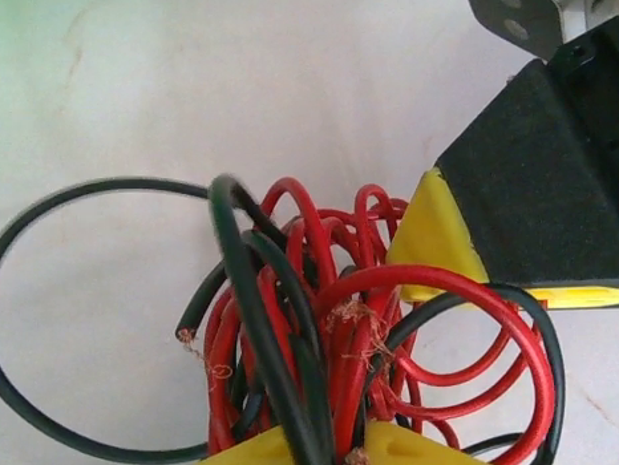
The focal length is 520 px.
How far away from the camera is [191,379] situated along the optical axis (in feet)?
0.515

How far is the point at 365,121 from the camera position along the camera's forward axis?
0.850 ft

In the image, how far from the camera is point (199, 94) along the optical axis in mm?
223

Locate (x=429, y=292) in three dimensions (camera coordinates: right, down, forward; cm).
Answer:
(3.2, 1.6, 13.5)

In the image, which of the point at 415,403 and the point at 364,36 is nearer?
the point at 415,403

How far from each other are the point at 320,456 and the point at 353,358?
28 mm

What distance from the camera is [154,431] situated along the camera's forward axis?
14.5 centimetres

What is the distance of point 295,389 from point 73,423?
10.0 centimetres

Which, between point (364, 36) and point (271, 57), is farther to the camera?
point (364, 36)

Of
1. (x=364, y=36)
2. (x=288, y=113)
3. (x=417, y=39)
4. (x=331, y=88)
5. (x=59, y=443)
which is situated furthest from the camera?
(x=417, y=39)

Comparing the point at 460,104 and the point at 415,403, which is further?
the point at 460,104

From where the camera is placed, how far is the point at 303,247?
113mm

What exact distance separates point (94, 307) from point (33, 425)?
0.121 feet

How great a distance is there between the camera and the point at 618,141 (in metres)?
0.119

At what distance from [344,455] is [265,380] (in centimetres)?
2.2

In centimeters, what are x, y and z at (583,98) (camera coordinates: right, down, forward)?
(6.7, -3.3, 12.6)

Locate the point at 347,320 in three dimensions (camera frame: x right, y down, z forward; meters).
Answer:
(0.007, 0.016, 0.096)

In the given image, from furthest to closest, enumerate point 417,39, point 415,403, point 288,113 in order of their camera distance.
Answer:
point 417,39, point 288,113, point 415,403

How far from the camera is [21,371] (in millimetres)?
140

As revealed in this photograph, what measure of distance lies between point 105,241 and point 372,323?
109mm

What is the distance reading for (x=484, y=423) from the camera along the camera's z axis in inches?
7.47

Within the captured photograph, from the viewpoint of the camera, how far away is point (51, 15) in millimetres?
214

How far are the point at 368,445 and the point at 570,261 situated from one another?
6.5 cm
